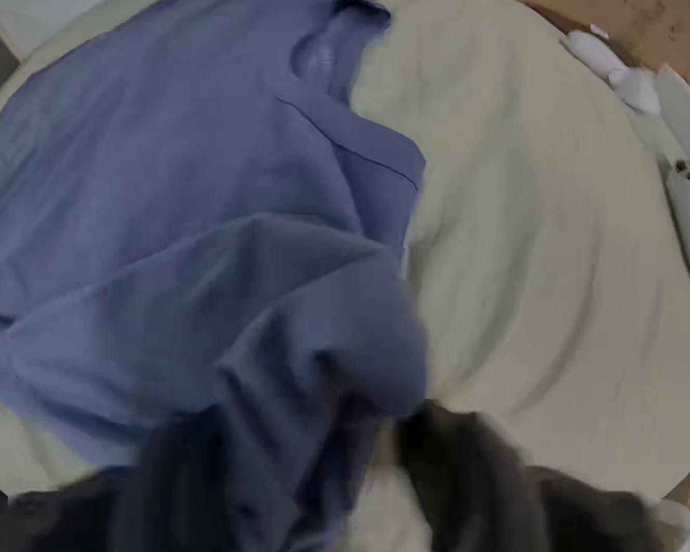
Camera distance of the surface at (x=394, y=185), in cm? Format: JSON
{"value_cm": 13.0}
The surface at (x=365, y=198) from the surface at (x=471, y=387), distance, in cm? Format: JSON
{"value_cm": 9.2}
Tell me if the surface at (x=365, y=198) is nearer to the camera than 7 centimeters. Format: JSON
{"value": false}
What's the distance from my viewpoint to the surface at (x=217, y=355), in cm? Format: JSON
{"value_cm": 10.9}
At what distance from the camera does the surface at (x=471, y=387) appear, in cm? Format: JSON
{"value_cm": 10.6}
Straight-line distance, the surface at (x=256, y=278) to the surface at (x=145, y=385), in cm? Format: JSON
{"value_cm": 7.0}
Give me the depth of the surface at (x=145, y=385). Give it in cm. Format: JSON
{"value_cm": 10.3}
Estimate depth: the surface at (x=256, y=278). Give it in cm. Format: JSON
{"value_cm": 11.7}
